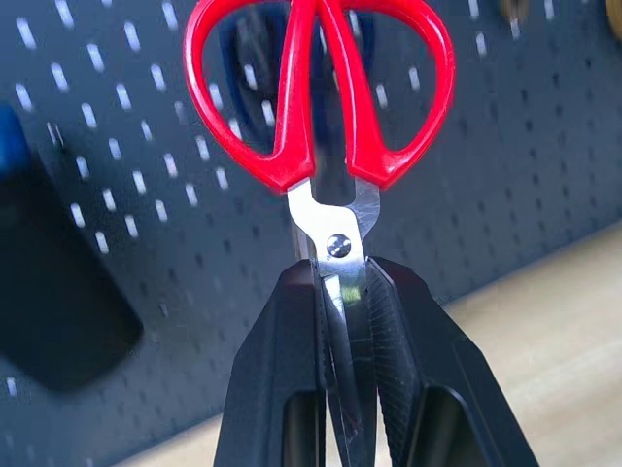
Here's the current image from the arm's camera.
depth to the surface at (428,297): 7.8cm
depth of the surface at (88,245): 23.3cm
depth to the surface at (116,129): 21.7cm
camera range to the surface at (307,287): 8.3cm
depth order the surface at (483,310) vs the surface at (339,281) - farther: The surface at (483,310)
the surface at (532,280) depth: 33.0cm
